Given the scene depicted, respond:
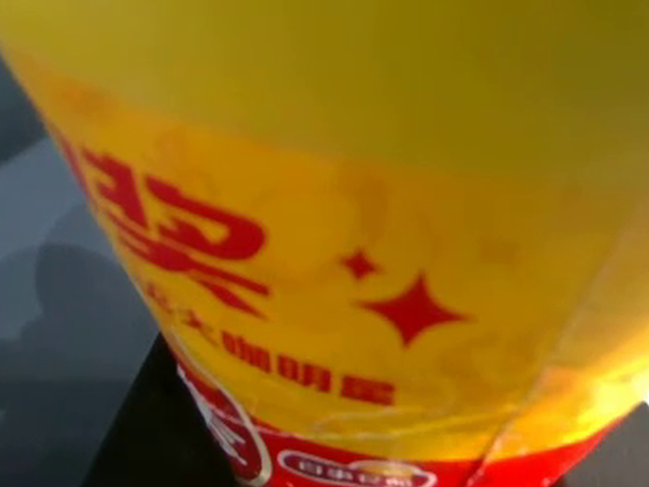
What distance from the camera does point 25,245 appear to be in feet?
0.749

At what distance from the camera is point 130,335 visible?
0.220 m

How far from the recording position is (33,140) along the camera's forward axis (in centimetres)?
25.5

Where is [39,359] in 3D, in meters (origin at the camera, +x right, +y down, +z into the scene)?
(-0.095, 0.039, 0.207)

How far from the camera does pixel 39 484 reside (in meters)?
0.188

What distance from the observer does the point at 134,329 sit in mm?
221

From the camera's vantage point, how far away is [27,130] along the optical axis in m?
0.256

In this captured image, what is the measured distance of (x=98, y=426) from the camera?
20.0cm

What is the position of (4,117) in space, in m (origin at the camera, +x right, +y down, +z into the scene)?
(-0.133, -0.052, 0.257)

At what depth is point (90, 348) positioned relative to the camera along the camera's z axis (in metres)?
0.214

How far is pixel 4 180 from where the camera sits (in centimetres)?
24.1
